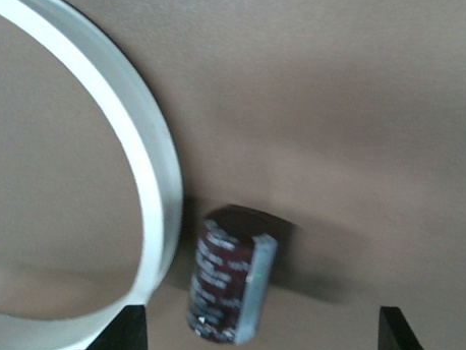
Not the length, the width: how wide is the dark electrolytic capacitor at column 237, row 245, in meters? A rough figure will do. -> The dark electrolytic capacitor at column 237, row 245: about 0.03 m.
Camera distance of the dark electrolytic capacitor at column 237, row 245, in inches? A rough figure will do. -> Somewhere near 5 in.
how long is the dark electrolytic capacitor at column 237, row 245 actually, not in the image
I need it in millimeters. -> Roughly 53 mm at its longest.
